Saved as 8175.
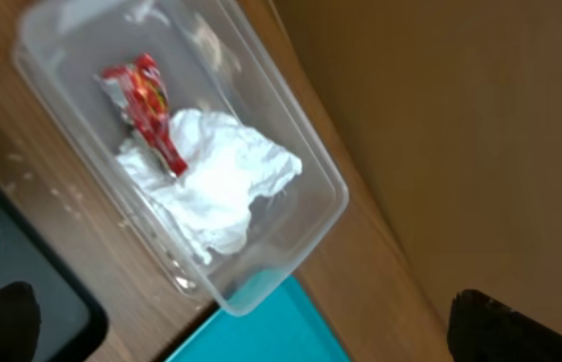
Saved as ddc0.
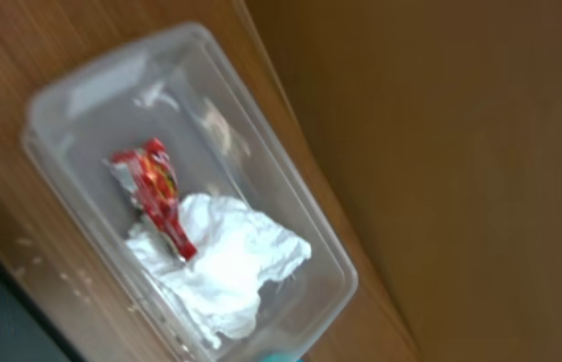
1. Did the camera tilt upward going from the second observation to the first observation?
no
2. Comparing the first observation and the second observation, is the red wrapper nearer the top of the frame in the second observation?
no
